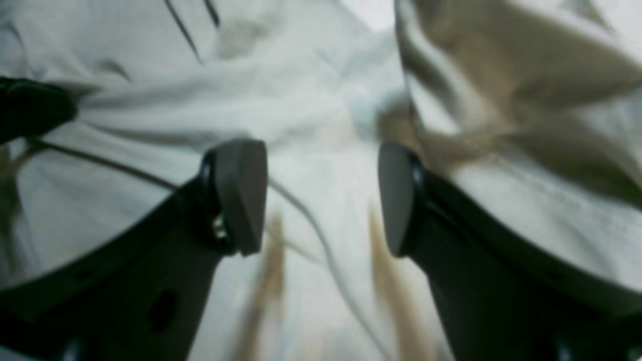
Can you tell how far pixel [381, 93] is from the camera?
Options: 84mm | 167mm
167mm
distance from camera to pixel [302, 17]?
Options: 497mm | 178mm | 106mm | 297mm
178mm
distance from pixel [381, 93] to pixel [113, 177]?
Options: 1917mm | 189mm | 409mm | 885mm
189mm
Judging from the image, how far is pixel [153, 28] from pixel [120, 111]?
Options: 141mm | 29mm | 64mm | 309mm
64mm
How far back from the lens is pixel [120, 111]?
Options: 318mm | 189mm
189mm
